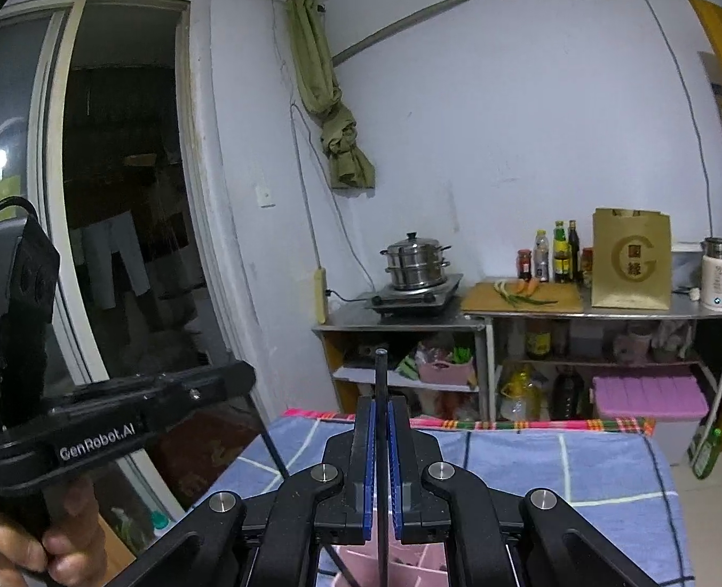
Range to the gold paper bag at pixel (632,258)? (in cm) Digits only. 75.9
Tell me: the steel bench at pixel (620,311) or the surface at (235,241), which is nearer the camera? steel bench at pixel (620,311)
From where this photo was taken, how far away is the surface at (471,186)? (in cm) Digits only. 140.6
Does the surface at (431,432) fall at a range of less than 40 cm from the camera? no
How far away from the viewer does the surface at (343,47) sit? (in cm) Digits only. 142.0
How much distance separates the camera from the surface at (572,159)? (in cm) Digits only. 112.4
